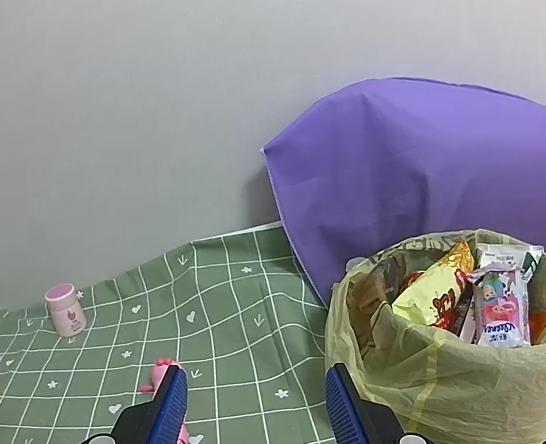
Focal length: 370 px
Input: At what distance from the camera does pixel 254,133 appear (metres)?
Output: Roughly 0.523 metres.
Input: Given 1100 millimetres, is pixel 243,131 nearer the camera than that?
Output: Yes.
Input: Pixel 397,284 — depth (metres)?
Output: Roughly 0.385 metres.
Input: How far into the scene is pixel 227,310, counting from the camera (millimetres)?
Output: Roughly 468 millimetres.
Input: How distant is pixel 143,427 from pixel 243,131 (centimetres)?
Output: Roughly 47.8 centimetres.
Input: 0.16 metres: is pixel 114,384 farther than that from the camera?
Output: Yes.
